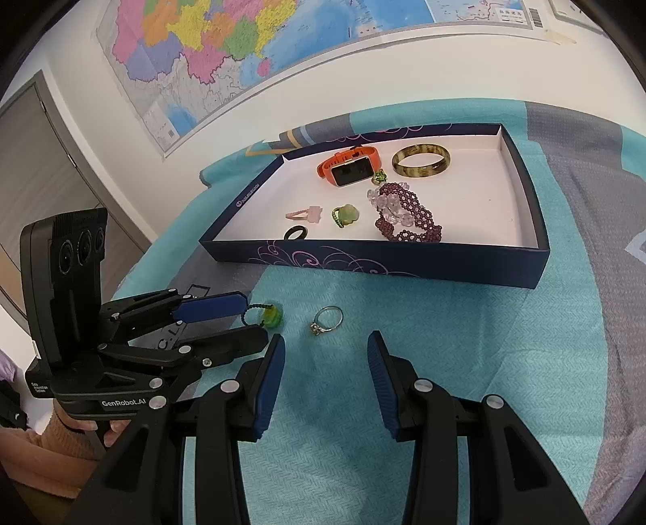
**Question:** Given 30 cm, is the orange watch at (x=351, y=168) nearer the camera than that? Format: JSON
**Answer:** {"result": true}

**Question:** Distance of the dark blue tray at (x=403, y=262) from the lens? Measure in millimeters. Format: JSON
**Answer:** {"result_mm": 137}

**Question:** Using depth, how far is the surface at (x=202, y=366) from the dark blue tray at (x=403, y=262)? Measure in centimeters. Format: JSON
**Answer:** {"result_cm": 12.5}

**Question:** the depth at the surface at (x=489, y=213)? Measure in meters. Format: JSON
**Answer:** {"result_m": 0.149}

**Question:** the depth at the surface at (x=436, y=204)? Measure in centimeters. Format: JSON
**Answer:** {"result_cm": 17.6}

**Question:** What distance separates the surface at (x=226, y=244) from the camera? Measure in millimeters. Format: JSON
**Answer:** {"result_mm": 217}

